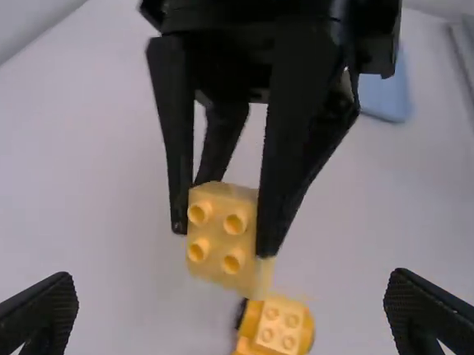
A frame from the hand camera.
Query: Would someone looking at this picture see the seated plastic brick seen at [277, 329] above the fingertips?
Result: No.
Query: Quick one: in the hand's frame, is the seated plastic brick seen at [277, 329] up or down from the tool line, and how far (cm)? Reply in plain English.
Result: Relative to where the jaws point in the wrist view, the seated plastic brick seen at [277, 329] is 13.8cm down.
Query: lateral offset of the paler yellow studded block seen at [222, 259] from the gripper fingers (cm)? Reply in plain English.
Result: The sideways correction needed to align the end effector with the paler yellow studded block seen at [222, 259] is 0.4cm left.
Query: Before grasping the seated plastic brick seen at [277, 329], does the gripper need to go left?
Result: No
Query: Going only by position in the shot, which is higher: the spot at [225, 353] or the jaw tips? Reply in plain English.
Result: In the shot, the jaw tips appear higher than the spot at [225, 353].
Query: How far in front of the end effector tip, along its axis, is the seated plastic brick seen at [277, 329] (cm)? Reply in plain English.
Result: Projected onto the approach axis, the distance from the fingertips to the seated plastic brick seen at [277, 329] comes to 9.3cm.
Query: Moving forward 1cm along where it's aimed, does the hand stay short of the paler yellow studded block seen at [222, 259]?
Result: Yes
